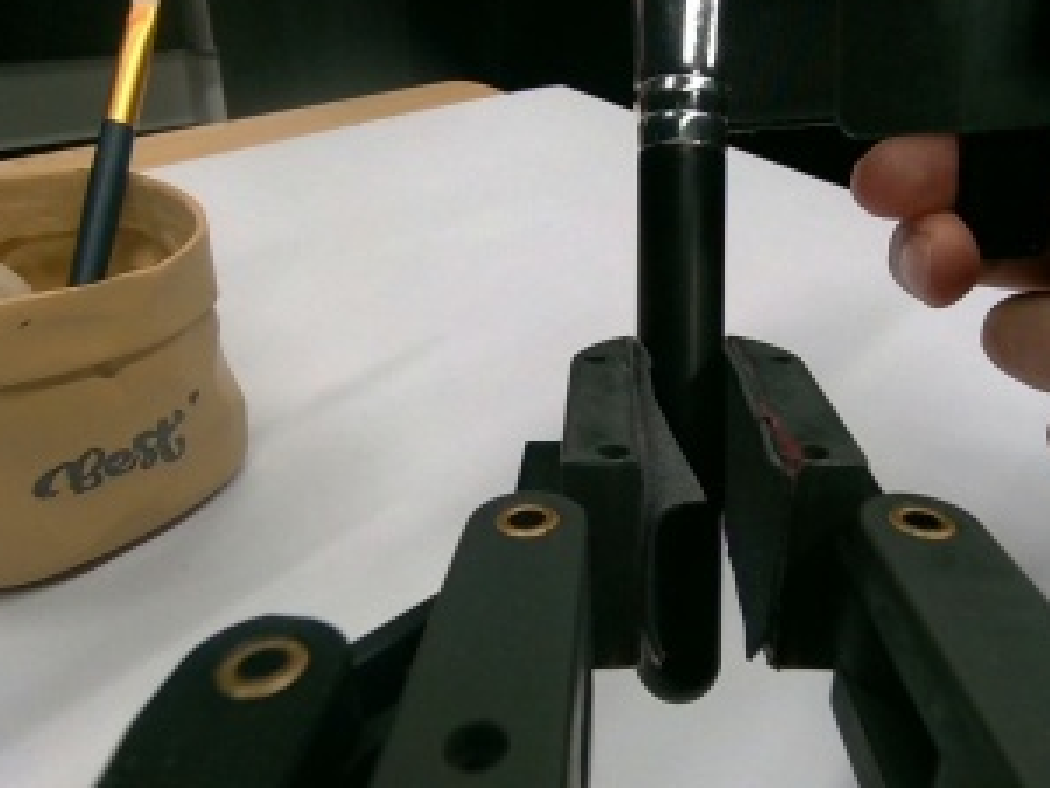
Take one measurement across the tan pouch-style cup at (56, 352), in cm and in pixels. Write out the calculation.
True span ≈ 10.3 cm
Edges: (56, 173), (56, 576)
Span in pixels = 576 − 173 = 403 px
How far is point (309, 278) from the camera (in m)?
0.317
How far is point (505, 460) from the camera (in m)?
0.243
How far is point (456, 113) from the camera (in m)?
0.515
